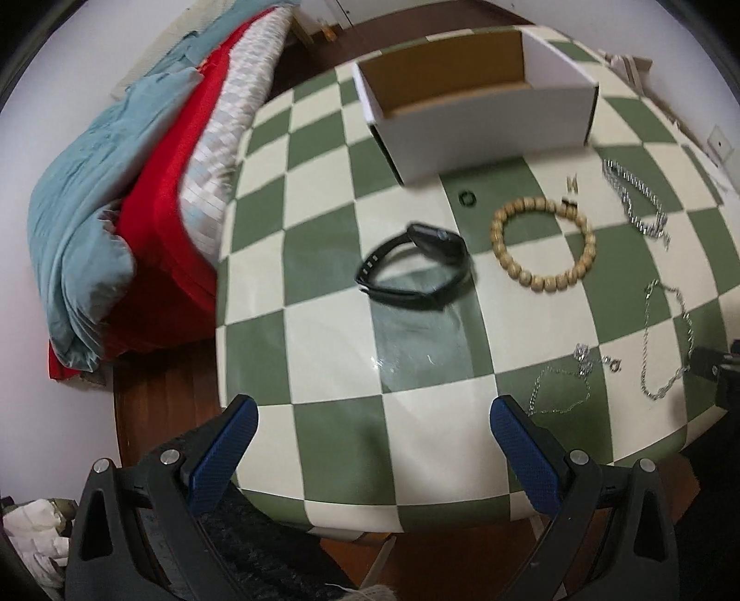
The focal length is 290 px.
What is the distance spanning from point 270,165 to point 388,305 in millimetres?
234

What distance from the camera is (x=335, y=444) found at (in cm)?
18.5

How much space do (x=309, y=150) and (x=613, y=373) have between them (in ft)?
1.117

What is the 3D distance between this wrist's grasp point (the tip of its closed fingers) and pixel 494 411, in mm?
57

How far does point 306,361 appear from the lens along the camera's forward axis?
0.683 ft

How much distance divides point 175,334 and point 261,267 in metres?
0.499

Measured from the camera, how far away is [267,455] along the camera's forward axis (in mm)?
202

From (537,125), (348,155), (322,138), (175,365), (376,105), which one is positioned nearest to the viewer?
(537,125)

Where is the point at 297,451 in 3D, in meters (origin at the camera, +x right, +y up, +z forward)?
(-0.057, -0.106, 0.194)

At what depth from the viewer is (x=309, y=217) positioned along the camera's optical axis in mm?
241

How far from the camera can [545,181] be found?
0.560 feet

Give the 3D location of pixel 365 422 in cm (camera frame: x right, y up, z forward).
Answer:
(-0.5, -7.3, 18.2)

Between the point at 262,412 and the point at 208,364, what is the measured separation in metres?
0.787

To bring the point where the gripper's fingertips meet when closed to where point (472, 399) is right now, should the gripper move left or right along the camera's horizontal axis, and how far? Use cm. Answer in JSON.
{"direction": "right", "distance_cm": 6.2}

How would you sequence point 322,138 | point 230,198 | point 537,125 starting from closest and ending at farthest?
point 537,125 → point 322,138 → point 230,198

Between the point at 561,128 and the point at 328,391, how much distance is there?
0.888 ft

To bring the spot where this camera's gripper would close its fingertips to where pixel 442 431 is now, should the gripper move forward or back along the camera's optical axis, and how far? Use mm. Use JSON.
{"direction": "forward", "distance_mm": 32}

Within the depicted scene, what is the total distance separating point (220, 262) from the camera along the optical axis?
277 mm

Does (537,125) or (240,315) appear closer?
(537,125)

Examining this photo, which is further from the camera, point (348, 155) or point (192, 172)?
point (192, 172)

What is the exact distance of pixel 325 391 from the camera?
7.77 inches

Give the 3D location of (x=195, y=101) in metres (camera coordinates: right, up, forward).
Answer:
(-0.429, 0.517, 0.439)

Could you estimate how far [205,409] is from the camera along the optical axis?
81.1cm

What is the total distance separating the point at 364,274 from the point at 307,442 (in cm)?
13.0

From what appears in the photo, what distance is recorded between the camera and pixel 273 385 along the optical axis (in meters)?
0.214

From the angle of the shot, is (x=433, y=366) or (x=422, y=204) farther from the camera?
(x=422, y=204)

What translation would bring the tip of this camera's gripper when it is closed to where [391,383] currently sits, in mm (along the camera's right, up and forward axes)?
(12, -11, 51)
